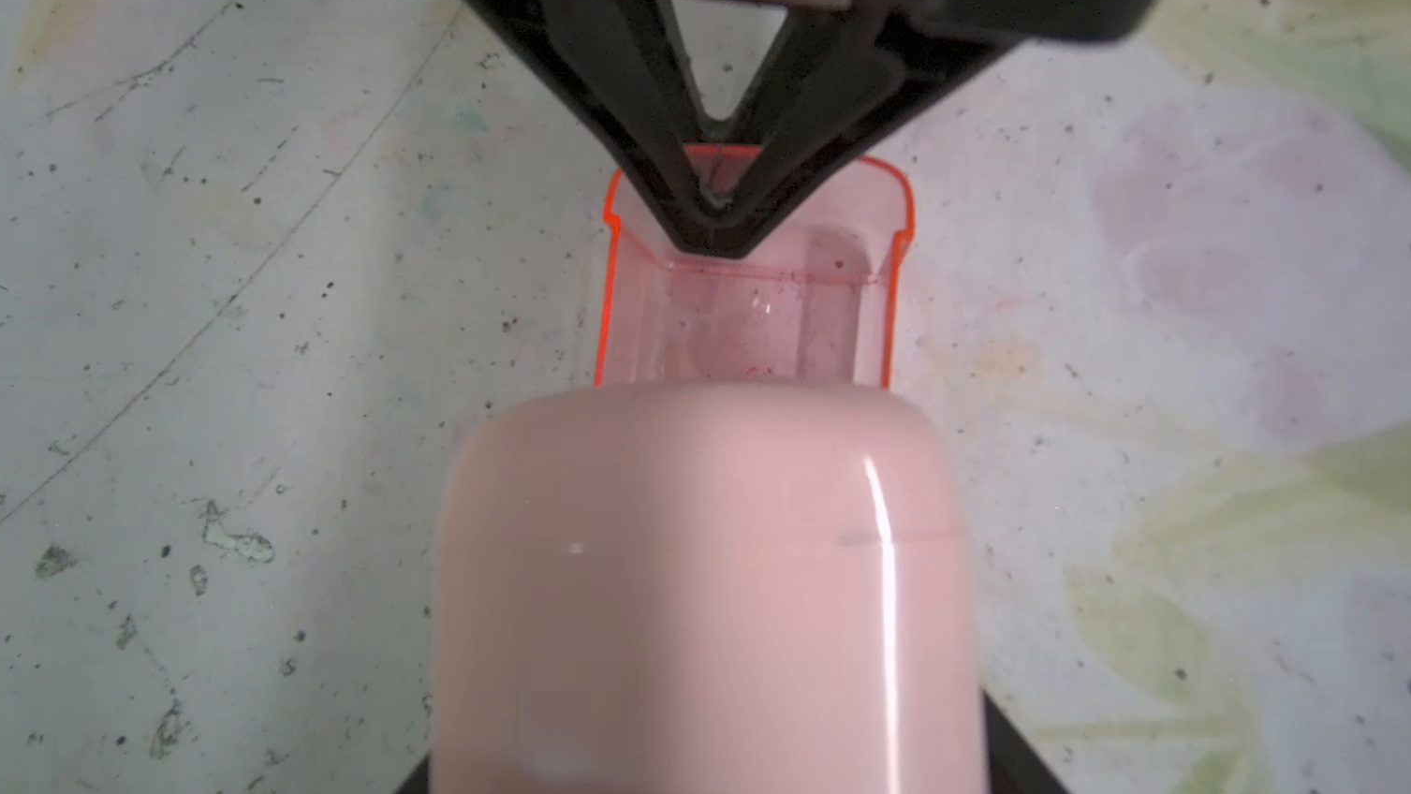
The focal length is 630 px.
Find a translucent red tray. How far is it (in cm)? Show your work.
Position in the image: (746, 318)
Opposite edges: (608, 271), (899, 273)
Span in the image = sqrt((899 - 608)^2 + (273 - 271)^2) = 291 px
Real span ≈ 6.6 cm
Distance from the camera = focal length * real span / span in the image = 630 * 6.6 / 291 = 14.3 cm
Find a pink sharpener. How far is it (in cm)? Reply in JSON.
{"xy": [708, 649], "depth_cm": 5.2}
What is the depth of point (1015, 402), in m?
0.131
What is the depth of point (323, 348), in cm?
15.4
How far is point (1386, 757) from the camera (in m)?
0.112
